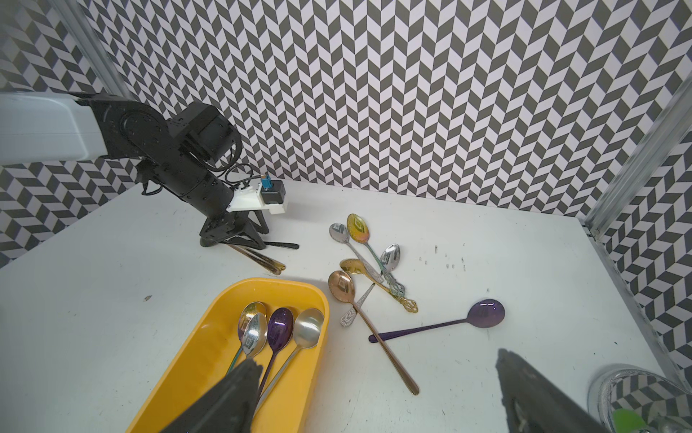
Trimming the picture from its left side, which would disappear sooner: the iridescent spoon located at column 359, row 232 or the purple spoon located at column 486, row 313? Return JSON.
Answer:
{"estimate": "the iridescent spoon"}
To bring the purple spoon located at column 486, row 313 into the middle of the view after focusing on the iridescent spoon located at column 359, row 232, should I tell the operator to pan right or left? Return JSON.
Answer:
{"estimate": "right"}
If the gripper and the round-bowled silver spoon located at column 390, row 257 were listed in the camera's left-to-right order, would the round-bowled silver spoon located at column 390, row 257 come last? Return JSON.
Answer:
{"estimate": "yes"}
